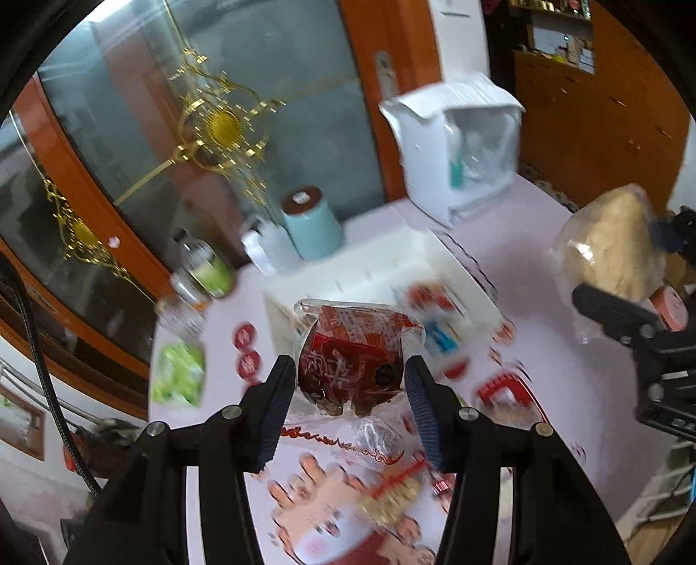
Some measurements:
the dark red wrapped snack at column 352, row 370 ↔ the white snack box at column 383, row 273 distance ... 434 mm
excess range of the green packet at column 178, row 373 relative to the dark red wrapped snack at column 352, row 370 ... 351 mm
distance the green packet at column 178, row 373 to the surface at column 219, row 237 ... 334 mm
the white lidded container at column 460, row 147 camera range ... 436 mm
